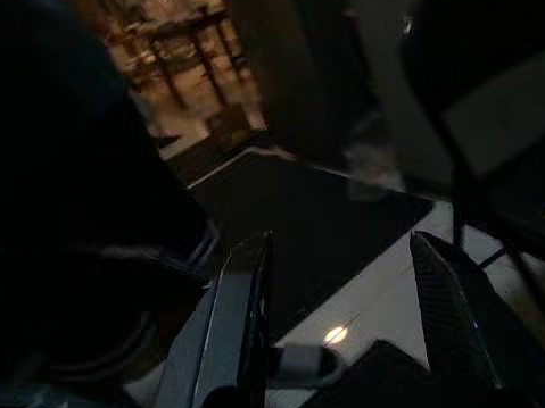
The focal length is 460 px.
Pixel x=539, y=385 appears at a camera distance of 6.7 centimeters.
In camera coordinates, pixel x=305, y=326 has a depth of 114.6 centimeters.
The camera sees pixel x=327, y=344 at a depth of 107.2 centimeters.
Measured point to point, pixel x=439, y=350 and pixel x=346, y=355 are 99.5 centimeters apart.
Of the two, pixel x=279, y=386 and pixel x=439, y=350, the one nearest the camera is pixel x=439, y=350.
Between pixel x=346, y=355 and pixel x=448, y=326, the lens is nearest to pixel x=448, y=326.
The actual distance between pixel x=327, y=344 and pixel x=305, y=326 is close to 8.9 centimeters.
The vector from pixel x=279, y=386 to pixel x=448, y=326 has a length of 100.6 centimeters.
